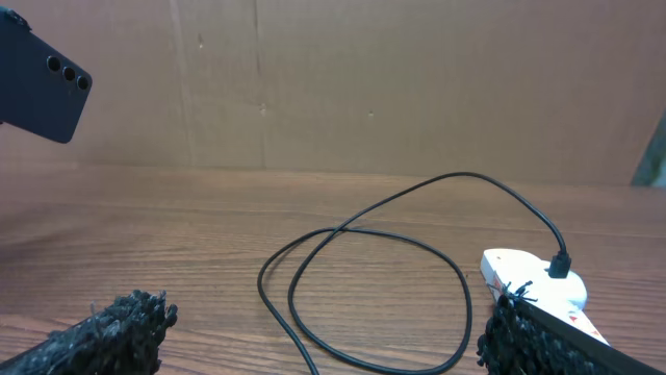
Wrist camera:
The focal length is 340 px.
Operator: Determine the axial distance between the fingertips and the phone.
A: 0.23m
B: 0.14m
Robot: A
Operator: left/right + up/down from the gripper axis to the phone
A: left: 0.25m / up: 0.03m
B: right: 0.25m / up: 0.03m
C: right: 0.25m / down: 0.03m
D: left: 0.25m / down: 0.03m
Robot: A
